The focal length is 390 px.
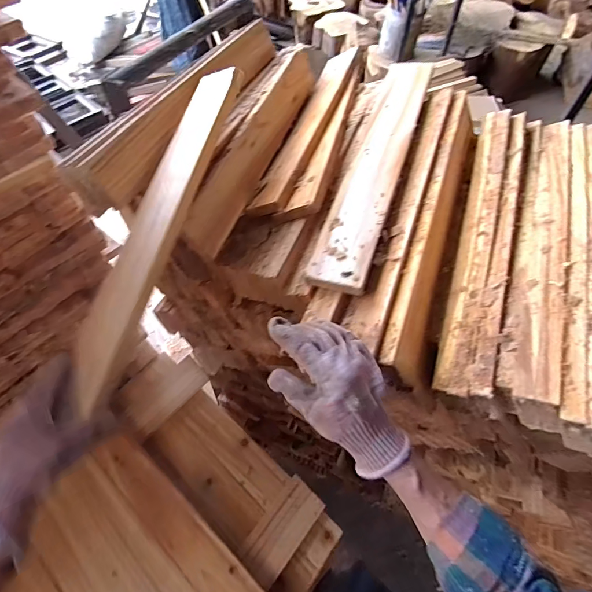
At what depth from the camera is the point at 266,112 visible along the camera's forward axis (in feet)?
2.08

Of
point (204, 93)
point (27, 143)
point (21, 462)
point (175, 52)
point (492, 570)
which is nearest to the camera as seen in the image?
point (21, 462)

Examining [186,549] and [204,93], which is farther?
[186,549]

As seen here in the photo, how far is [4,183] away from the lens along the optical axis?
18.28 inches

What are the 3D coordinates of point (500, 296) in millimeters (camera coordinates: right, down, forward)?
(248, -4, 508)

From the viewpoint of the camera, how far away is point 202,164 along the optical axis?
1.603 ft

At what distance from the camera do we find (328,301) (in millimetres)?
496

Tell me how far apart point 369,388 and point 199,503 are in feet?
1.72

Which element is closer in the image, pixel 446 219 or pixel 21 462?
pixel 21 462

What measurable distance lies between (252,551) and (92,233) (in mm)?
611

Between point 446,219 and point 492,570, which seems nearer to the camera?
point 492,570

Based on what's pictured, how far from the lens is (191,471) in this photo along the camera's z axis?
77.8 cm

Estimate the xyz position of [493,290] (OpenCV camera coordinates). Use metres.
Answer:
(0.243, -0.010, 0.516)

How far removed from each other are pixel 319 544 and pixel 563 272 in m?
0.59

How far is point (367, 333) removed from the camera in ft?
1.52

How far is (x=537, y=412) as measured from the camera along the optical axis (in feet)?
1.47

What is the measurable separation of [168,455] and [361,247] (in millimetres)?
584

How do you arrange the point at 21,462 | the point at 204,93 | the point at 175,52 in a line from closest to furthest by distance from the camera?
the point at 21,462 → the point at 204,93 → the point at 175,52

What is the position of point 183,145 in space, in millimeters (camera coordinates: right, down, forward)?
(-157, -211, 510)

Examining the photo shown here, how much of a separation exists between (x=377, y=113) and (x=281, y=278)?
366 mm

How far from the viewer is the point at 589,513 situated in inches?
26.76

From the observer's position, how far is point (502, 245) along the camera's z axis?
0.55 meters

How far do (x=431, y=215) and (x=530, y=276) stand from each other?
13.9cm
